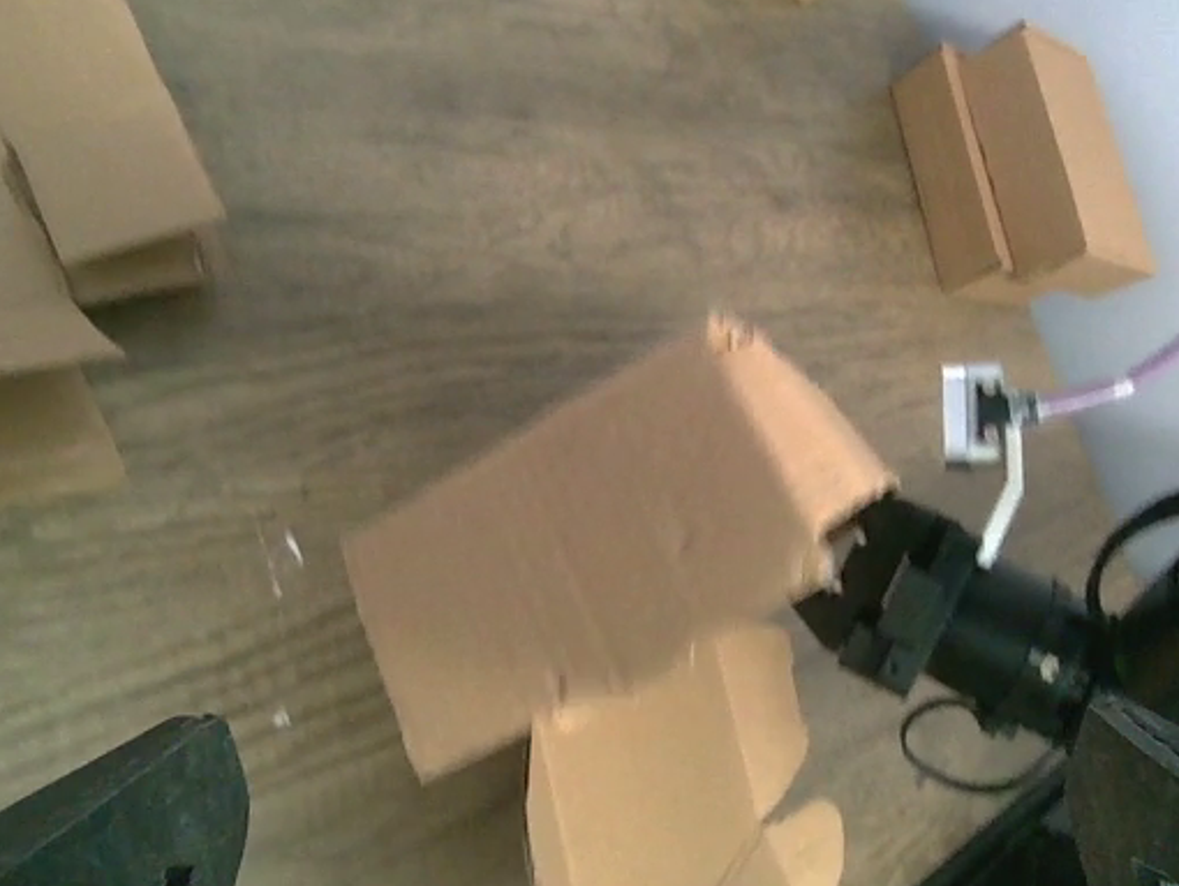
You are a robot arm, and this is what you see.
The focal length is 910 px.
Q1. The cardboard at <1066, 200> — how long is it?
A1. The longest side of the cardboard at <1066, 200> is approximately 197 millimeters.

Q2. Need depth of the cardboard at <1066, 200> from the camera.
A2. Along the camera's viewing axis, the cardboard at <1066, 200> is 607 millimeters out.

